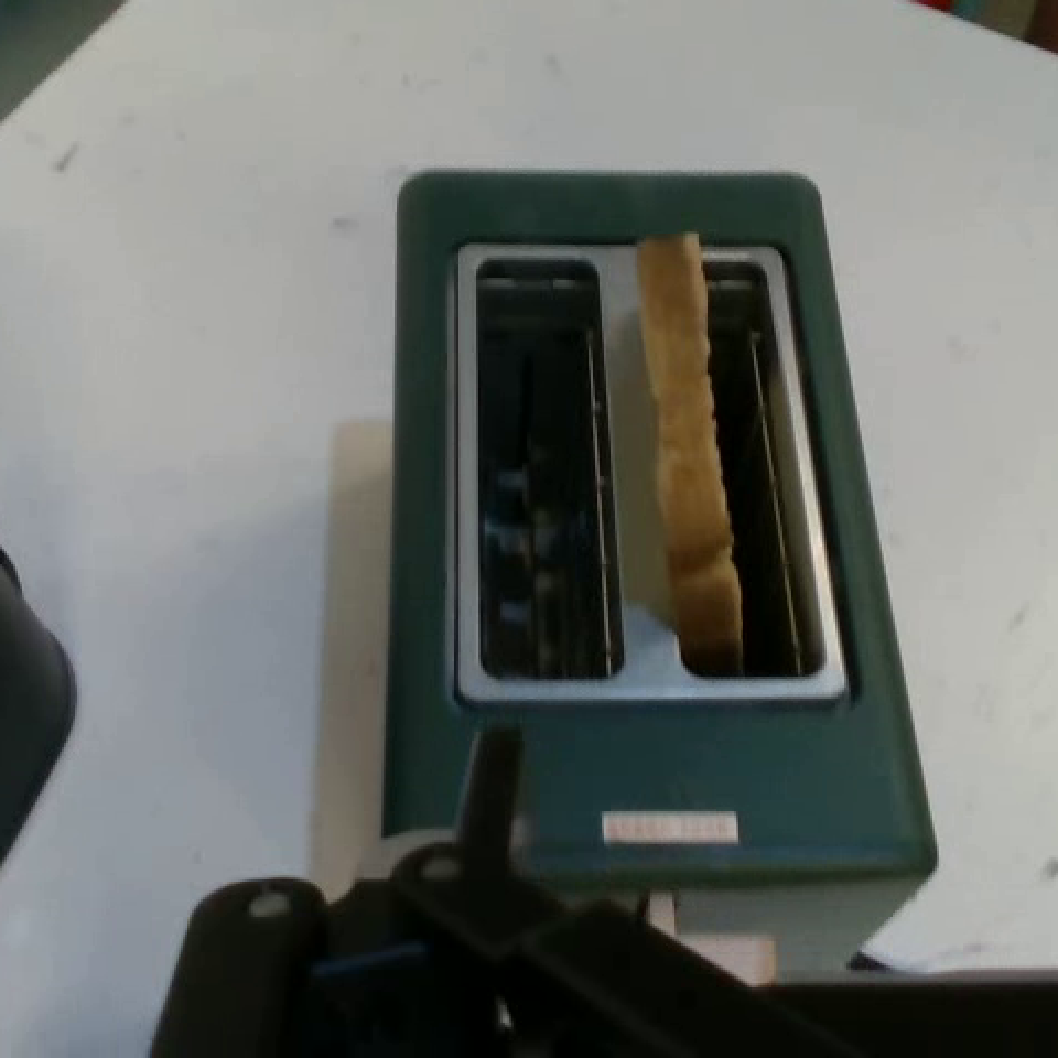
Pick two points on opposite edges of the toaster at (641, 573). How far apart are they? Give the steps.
Physical size ≈ 12.3 cm
Endpoints: (393, 570), (885, 576)
Size in pixels = √((885 - 393)² + (576 - 570)²) = 492 px
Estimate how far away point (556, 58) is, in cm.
65.2
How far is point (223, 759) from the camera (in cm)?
46.6
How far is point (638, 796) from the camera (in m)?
0.300
